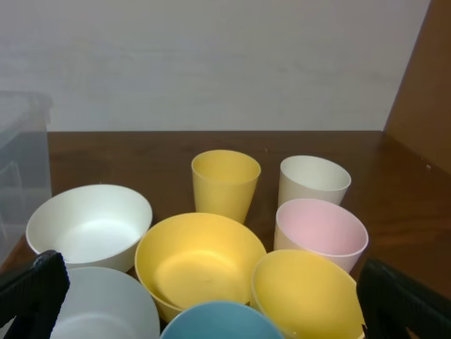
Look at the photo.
If this photo were mirrored side-to-side, on which side of centre would the pink cup at [319, 229] be: right or left?
(a) left
(b) right
a
If paint floods the photo upward from the bottom, does the pink cup at [319, 229] stay clear of it longer than the light blue cup at [217, 319]?
(a) yes
(b) no
a
If this photo were converted to a disparity image with closer points shown lighter, which would be lighter, the light blue cup at [217, 319] or the pink cup at [319, 229]?
(a) the light blue cup
(b) the pink cup
a
Panning which way, left or right, would be a mistake if you want the pink cup at [319, 229] centred in the shot?
(a) right
(b) left
b
If a grayscale depth render shows close things white and distant things black, which would be whiter, the light blue cup at [217, 319] or the pink cup at [319, 229]?
(a) the light blue cup
(b) the pink cup
a
